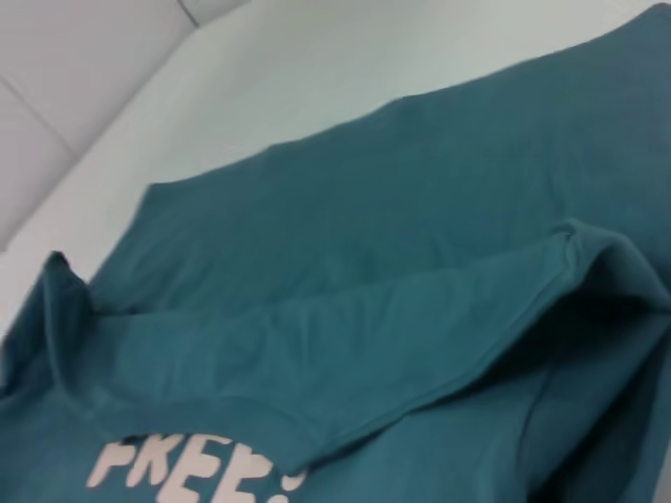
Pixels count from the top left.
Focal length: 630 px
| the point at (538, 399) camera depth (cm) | 26 |
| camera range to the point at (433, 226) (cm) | 39 |
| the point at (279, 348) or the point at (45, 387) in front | point at (279, 348) |
